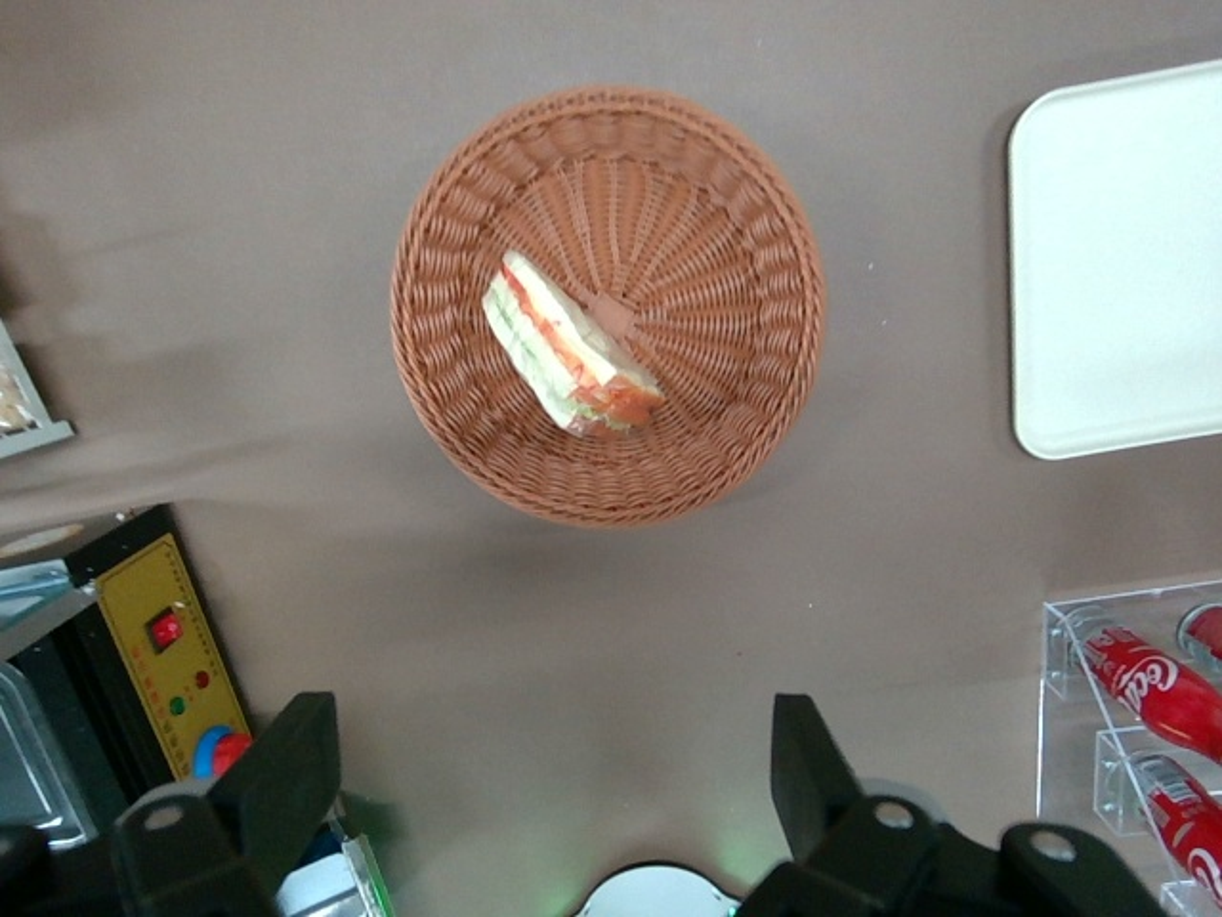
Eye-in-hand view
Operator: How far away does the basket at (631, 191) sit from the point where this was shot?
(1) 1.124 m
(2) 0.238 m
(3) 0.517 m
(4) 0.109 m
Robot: 3
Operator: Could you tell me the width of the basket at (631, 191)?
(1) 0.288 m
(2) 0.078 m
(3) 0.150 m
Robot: 1
